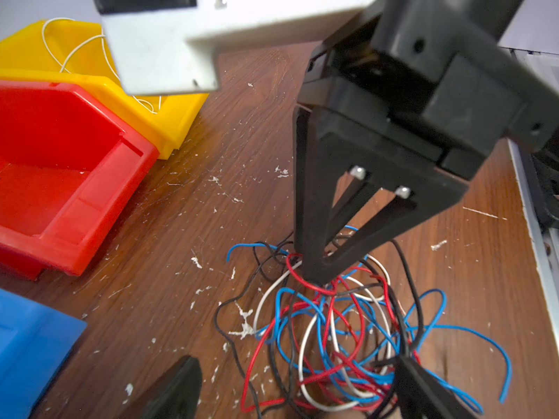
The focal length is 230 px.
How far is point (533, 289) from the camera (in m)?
0.179
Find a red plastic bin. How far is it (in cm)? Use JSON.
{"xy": [54, 163], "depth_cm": 23.8}
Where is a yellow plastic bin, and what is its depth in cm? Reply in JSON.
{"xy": [19, 60], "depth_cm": 23.8}
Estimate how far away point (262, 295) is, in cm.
17.2
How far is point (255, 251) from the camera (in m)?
0.192
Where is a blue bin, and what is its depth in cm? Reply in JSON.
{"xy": [17, 338], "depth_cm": 10.4}
